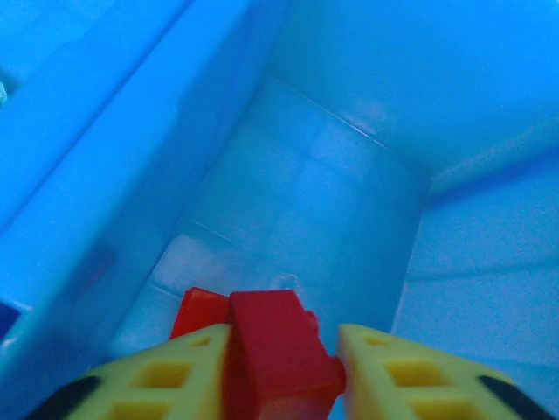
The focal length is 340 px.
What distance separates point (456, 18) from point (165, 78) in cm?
12.9

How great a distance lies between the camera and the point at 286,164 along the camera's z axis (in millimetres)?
192

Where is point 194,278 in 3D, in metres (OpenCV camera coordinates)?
(-0.041, 0.031, 0.161)

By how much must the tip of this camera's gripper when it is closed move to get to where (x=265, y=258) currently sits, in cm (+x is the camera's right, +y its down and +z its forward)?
(-0.9, -1.2, 8.2)

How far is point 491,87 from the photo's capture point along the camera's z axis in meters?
0.154

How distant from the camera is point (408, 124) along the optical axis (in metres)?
0.192

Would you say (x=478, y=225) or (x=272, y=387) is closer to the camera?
(x=272, y=387)

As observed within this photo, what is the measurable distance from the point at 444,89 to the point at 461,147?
0.040 metres

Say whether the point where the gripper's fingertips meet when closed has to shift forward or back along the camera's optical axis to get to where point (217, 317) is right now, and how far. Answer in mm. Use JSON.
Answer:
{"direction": "forward", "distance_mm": 40}

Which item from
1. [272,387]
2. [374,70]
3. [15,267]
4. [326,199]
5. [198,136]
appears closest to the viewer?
[15,267]

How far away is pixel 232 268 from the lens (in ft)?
0.551

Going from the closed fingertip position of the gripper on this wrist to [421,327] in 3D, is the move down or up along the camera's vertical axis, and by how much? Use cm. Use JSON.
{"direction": "down", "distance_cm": 2.1}

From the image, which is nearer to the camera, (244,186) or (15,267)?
(15,267)

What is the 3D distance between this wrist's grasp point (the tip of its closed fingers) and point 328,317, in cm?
8.9

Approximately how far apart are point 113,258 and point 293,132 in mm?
144

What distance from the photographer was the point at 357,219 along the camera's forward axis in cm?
19.7

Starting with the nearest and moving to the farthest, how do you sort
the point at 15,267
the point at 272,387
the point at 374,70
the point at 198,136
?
the point at 15,267, the point at 272,387, the point at 198,136, the point at 374,70

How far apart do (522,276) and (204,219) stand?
0.139 metres

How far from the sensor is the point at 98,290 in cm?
7.5

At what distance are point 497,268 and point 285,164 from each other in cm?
11.4

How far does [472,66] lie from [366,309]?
12.7 cm

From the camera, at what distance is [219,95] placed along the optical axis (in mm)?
96

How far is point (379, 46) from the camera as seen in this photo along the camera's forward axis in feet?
0.525

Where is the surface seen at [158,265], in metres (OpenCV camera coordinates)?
(-0.056, 0.024, 0.157)

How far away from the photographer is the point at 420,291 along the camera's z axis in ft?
0.591

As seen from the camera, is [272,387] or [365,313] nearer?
[272,387]

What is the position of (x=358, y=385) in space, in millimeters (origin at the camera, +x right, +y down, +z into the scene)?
(17, 37, 74)
